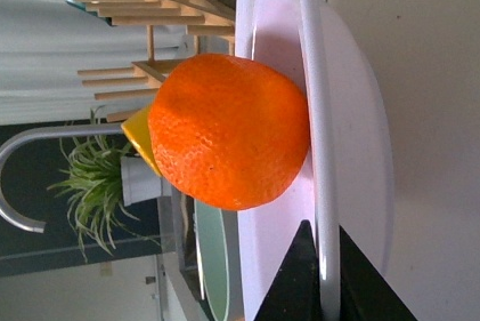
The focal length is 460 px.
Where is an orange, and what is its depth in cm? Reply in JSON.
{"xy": [229, 119], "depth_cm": 15.5}
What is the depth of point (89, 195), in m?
1.502
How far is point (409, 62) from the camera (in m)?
0.161
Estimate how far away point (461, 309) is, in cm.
14.6
